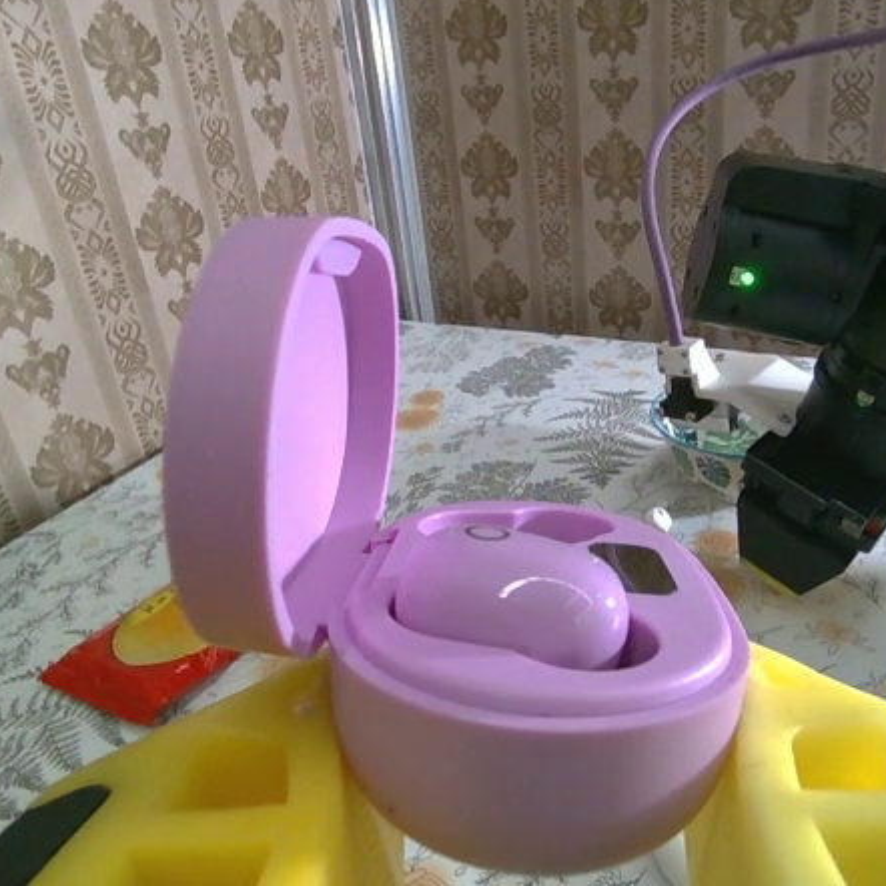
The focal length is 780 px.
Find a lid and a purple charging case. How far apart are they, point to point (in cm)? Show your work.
Lid: at (235, 474), depth ≈ 7.6 cm
Purple charging case: at (520, 764), depth ≈ 6.7 cm
Offset across the image ≈ 3.7 cm
Depth offset = 7.6 - 6.7 = 0.9 cm
Total distance = sqrt(offset across the image^2 + depth offset^2) = sqrt(3.7^2 + 0.9^2) = 3.8 cm
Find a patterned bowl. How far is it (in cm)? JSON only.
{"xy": [712, 456], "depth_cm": 46.4}
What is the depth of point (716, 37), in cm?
68.0
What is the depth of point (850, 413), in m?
0.339
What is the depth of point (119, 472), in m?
0.616
